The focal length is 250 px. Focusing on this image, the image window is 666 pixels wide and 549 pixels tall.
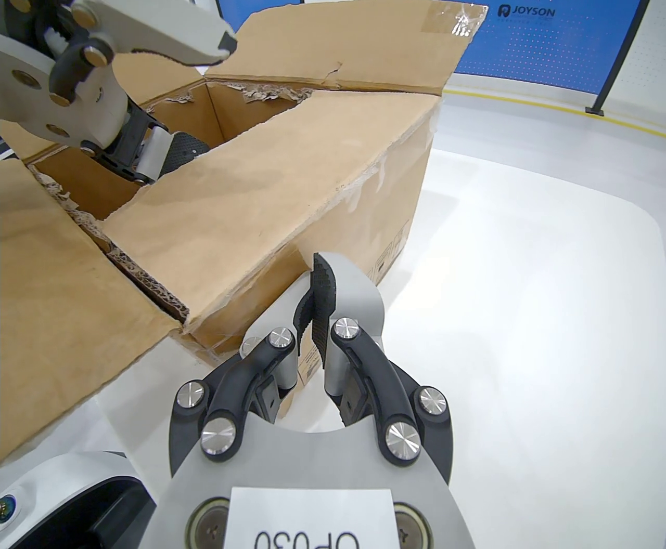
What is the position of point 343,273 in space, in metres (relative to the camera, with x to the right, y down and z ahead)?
(0.012, 0.001, 0.104)

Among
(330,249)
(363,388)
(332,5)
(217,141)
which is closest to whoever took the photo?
(363,388)

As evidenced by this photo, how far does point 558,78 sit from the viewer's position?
1715 mm

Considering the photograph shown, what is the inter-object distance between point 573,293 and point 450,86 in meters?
2.873

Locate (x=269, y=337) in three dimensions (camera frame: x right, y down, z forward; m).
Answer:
(-0.015, 0.023, 0.088)

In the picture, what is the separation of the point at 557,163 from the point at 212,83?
6.386ft

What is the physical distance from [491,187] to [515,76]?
2620 millimetres

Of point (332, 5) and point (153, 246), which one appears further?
point (332, 5)

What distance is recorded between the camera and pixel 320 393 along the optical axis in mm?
214

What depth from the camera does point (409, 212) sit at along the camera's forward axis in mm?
245

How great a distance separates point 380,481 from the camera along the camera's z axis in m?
0.053

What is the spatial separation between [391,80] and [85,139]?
22.0 cm

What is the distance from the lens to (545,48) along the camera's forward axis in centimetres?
163.6

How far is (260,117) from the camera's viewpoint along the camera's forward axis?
291mm

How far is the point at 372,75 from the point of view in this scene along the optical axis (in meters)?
0.201

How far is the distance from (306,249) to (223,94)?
30.5cm

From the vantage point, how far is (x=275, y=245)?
105mm

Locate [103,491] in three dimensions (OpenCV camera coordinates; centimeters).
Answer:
(-40.4, 42.8, 46.4)

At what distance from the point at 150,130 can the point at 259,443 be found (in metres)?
0.218

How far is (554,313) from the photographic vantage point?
226 millimetres

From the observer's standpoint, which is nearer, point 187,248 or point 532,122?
point 187,248

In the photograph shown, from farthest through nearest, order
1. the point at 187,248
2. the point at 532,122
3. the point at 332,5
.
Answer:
the point at 532,122 → the point at 332,5 → the point at 187,248
